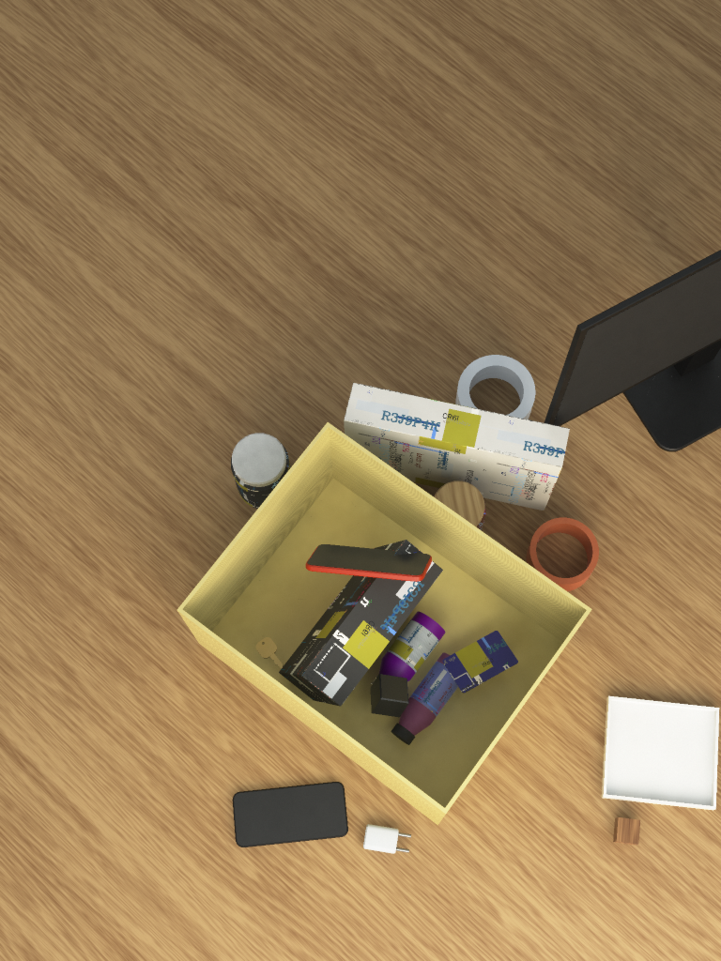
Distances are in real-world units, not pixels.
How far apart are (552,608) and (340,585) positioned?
305 millimetres

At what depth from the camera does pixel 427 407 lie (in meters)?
1.774

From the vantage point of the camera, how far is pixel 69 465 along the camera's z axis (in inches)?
77.47

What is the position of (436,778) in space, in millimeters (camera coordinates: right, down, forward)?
(99, 392, 1831)

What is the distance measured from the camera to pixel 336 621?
5.754 feet

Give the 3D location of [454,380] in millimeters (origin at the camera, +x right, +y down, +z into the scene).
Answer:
(135, -143, 1999)

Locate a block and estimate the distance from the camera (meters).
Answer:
[626, 831], 1.786 meters

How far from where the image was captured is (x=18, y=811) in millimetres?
1827

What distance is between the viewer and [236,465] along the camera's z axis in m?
1.842

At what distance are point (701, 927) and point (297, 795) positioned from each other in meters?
0.543

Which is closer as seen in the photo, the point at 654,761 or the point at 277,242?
the point at 654,761

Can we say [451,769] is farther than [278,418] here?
No

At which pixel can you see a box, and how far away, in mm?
(458, 445), 1760 mm

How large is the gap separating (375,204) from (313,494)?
1.561 feet

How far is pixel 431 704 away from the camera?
181.8 centimetres

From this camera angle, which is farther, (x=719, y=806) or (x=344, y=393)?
(x=344, y=393)

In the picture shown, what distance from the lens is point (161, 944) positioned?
177.6 cm

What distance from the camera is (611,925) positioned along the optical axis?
5.829 ft

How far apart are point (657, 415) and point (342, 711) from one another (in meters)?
0.609
